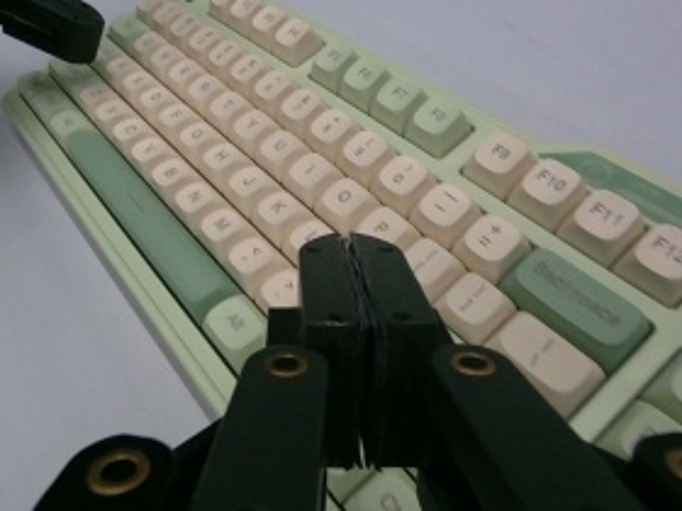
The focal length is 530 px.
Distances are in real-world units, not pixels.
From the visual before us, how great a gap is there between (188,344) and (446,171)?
0.106m

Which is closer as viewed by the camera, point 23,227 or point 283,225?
point 283,225

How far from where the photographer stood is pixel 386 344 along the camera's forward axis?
0.244 ft

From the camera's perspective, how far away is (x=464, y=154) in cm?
19.3

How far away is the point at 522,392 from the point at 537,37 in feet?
0.840

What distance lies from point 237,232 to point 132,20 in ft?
0.543

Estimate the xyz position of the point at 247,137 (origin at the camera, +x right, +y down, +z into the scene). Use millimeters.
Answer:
(-38, -48, 209)

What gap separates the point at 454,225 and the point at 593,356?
0.175 ft

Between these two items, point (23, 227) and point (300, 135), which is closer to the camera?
point (300, 135)

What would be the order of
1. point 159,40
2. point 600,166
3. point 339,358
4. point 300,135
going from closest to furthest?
point 339,358, point 600,166, point 300,135, point 159,40

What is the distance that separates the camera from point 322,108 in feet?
0.690

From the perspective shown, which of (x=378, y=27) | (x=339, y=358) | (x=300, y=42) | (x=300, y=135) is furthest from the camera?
(x=378, y=27)

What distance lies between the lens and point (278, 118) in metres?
0.215

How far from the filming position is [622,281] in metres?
0.158

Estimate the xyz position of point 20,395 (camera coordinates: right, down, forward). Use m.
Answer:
(-0.119, 0.052, 0.189)

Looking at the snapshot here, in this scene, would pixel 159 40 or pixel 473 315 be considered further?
pixel 159 40

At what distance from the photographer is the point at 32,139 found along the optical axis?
0.790 ft

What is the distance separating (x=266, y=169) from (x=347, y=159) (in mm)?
33

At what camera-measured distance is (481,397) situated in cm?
6.2

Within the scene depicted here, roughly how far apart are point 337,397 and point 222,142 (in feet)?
0.524

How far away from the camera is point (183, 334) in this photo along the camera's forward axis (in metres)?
0.170

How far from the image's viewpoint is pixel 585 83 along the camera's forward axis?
24.9 centimetres

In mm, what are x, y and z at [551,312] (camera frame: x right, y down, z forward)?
(58, 16, 151)
